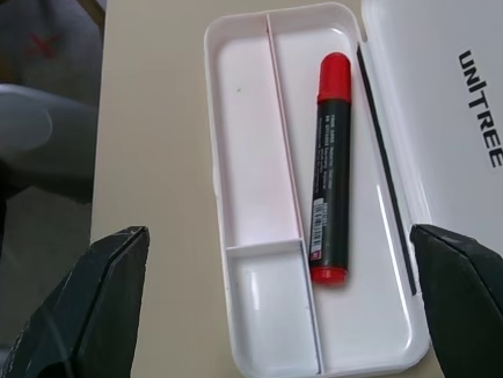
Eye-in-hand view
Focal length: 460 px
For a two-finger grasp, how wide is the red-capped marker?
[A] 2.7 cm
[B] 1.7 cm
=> B
